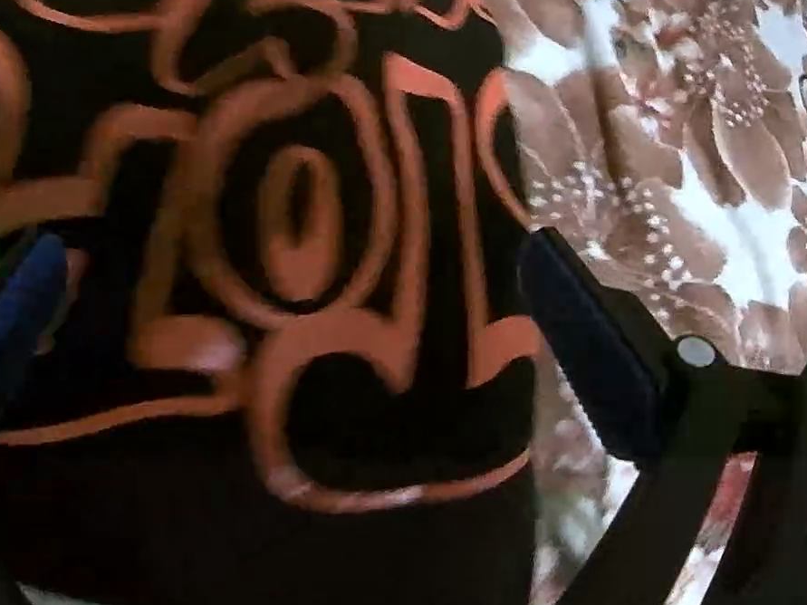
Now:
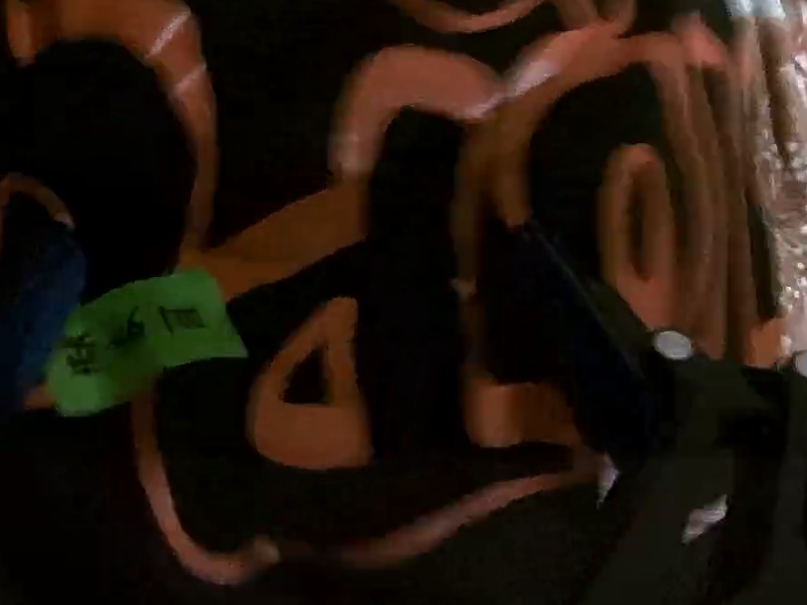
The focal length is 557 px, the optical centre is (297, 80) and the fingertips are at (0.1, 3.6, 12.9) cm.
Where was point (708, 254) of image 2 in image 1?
[384, 242]
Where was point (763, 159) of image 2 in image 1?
[582, 195]
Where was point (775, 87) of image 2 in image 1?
[608, 129]
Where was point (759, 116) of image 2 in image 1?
[582, 156]
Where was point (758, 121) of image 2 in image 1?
[579, 161]
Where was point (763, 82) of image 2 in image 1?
[590, 126]
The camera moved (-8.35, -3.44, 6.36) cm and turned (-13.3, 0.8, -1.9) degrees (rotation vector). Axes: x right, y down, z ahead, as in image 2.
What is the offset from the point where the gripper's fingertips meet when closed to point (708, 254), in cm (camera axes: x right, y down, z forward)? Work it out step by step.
Match in image 1: (384, 242)
Lens distortion: too large to triangulate
Estimated depth ≈ 12.3 cm
Right of the camera ≈ 11.9 cm
Down from the camera ≈ 5.1 cm
From the fingertips = (right, down, depth) − fingertips = (11.9, 5.1, 12.3) − (0.1, 3.6, 12.9) = (11.8, 1.5, -0.6) cm
Between the fingers? no
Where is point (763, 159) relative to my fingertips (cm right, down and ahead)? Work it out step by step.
Match in image 1: (582, 195)
Lens distortion: too large to triangulate
Estimated depth ≈ 19.9 cm
Right of the camera ≈ 22.8 cm
Down from the camera ≈ 3.9 cm
From the fingertips = (right, down, depth) − fingertips = (22.8, 3.9, 19.9) − (0.1, 3.6, 12.9) = (22.7, 0.3, 7.0) cm
Between the fingers? no
